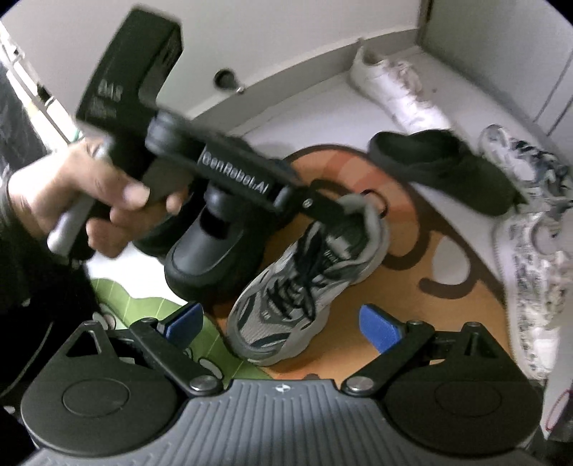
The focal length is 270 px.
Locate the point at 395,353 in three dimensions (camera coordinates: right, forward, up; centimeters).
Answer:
(3.3, 6.8, -3.2)

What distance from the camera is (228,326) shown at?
30.3cm

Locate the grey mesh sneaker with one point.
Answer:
[304, 280]

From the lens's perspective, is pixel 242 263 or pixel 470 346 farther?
pixel 242 263

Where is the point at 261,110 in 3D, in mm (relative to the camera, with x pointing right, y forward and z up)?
(-46, 513, 278)

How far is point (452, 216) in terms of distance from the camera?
38.5 centimetres

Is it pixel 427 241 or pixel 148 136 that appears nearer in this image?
pixel 148 136

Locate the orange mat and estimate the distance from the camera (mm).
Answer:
(411, 305), 343 mm

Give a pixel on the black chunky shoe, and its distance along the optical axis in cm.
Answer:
(214,258), 32.5 cm

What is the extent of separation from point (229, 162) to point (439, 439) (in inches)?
4.97

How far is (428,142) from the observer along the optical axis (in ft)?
1.28

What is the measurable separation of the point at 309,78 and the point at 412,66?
0.756 ft

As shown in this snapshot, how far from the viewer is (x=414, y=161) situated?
15.50 inches

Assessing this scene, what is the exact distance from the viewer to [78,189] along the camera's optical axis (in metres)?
0.13

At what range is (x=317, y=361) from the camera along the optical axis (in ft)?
1.09

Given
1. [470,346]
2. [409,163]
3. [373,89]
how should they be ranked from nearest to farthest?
1. [470,346]
2. [409,163]
3. [373,89]

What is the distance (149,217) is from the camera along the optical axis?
16.4cm

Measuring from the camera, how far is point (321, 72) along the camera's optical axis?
51.7 cm

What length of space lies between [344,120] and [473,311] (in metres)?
0.42

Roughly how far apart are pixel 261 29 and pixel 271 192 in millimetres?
431
